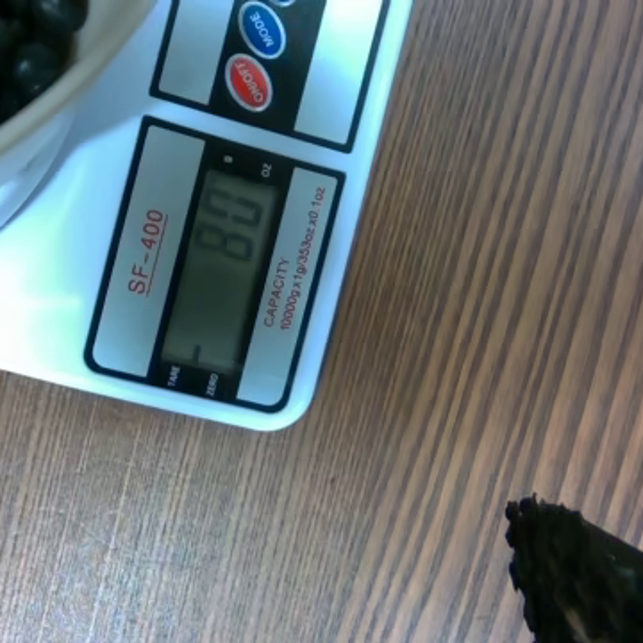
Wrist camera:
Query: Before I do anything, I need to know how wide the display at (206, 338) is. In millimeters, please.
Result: 21 mm
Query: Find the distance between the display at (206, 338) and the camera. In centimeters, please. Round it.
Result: 15 cm
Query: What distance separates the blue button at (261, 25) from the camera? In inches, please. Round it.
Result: 6 in
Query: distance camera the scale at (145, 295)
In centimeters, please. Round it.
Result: 15 cm
